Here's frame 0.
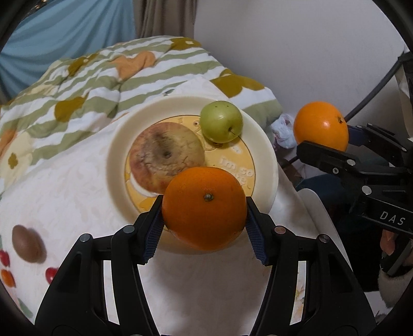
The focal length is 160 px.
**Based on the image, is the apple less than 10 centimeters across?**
Yes.

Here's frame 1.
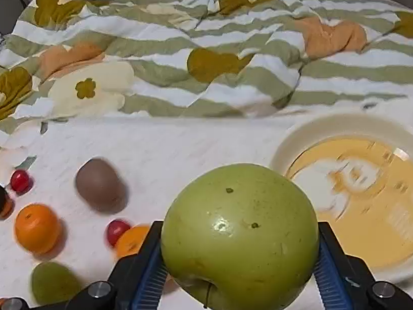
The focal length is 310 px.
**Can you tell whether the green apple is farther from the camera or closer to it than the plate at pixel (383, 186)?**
Closer.

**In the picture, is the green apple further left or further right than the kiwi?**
Right.

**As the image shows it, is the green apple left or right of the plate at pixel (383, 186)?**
Left.

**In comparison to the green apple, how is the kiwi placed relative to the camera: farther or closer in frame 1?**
Farther.

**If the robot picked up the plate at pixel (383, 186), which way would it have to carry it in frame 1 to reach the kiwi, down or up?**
Down.

